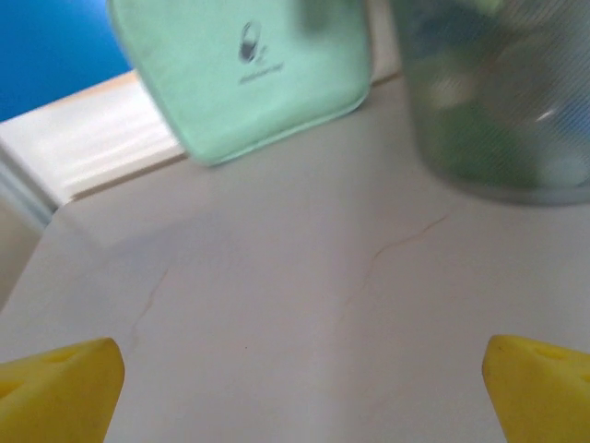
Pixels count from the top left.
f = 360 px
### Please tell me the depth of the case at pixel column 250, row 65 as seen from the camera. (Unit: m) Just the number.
0.411

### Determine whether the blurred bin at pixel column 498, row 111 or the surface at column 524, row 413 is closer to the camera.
surface at column 524, row 413

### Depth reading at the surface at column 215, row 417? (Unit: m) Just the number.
0.238

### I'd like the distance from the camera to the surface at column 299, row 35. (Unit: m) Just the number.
0.403

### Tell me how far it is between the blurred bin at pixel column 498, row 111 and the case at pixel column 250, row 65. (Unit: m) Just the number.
0.271

